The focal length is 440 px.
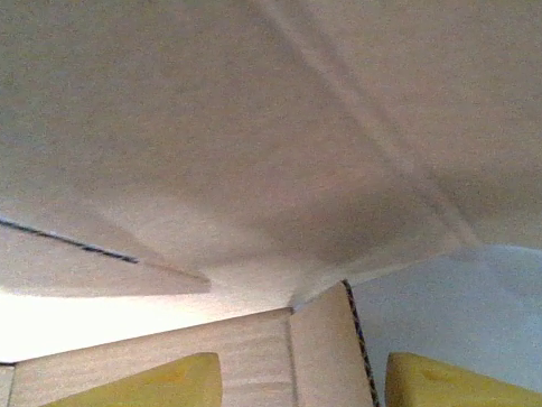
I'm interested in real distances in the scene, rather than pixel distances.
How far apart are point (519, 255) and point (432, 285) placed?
2.1cm

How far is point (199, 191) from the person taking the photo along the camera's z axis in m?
0.07

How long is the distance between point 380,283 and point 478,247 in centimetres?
2.7

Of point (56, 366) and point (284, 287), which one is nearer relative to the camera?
point (284, 287)

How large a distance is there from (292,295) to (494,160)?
2.81 inches

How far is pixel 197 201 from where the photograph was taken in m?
0.07

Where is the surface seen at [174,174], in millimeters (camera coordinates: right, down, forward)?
(-14, -4, 66)

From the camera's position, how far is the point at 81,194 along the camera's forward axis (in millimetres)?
69

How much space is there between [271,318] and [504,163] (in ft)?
0.28

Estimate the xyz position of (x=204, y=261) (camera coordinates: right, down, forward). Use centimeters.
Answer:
(-1.4, 1.3, 9.6)

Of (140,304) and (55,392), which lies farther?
(55,392)

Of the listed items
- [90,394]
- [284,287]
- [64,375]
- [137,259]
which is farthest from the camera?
[64,375]

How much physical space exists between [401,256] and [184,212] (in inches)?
2.13

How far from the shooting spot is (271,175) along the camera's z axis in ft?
0.22

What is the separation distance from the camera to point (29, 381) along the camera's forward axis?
190 mm

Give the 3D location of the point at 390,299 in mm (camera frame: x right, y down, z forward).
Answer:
(31, 25, 112)

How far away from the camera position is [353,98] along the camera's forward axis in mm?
53

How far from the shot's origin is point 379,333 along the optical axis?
0.365 feet

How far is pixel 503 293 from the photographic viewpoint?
0.319 feet

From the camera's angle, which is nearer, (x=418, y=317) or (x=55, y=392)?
(x=418, y=317)

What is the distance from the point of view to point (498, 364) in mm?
94

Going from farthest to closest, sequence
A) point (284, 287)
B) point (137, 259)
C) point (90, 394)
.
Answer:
point (284, 287) > point (137, 259) > point (90, 394)

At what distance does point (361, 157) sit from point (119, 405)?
0.06 m
